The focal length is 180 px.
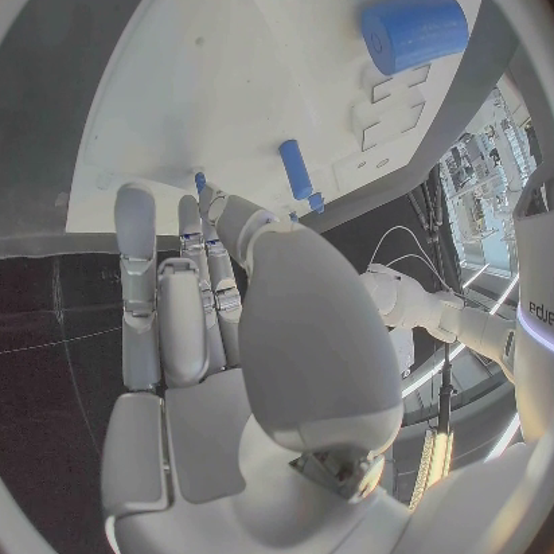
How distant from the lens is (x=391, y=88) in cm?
9.2

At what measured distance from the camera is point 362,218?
73.3 centimetres

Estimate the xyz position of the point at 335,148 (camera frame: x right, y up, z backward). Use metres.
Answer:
(0.067, 0.112, -0.176)

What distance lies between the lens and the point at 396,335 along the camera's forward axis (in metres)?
1.07

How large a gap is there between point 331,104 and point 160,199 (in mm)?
171

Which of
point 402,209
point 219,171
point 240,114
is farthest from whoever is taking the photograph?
point 402,209

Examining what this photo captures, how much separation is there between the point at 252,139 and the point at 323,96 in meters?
0.06

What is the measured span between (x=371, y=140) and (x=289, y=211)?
0.20 m

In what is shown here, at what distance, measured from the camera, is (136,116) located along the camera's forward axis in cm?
6.5

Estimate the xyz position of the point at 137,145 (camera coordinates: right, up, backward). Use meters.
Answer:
(-0.090, 0.068, -0.083)

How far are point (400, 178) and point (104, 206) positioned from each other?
22.40 inches

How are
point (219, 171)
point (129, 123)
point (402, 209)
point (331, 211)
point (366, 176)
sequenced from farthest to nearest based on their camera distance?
point (402, 209)
point (331, 211)
point (366, 176)
point (219, 171)
point (129, 123)

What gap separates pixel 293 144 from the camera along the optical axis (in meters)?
0.13

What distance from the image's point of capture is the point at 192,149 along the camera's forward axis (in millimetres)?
111

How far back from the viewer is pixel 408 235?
672 mm

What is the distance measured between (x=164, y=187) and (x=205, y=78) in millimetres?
95

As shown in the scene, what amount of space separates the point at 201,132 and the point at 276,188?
13.4cm

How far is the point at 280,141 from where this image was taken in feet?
0.46

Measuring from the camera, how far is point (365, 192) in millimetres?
404

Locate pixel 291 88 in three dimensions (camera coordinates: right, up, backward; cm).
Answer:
(1.2, 9.8, -9.2)

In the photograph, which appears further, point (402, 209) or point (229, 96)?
point (402, 209)

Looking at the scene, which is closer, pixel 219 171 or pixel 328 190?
pixel 219 171

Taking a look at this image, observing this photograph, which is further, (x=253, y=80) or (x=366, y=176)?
(x=366, y=176)
